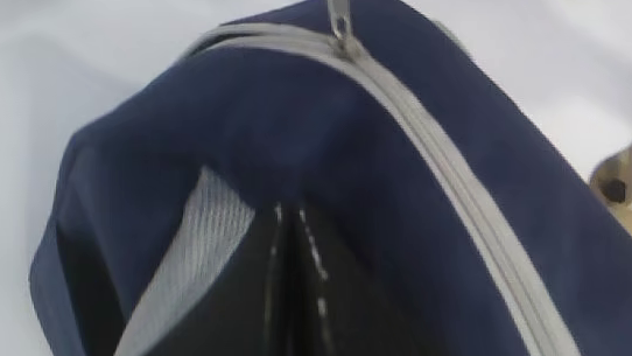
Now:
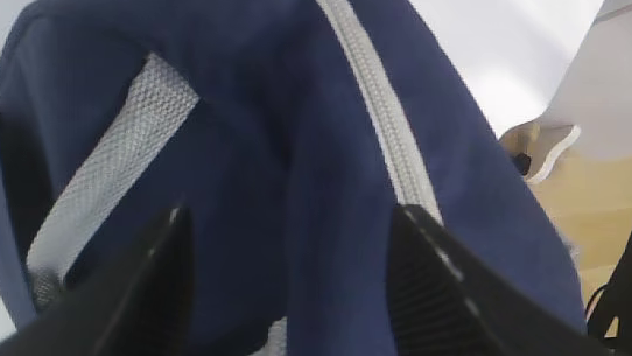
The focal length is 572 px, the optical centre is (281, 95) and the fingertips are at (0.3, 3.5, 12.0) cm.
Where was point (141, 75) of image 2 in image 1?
[196, 191]
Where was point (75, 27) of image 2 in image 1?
[121, 152]
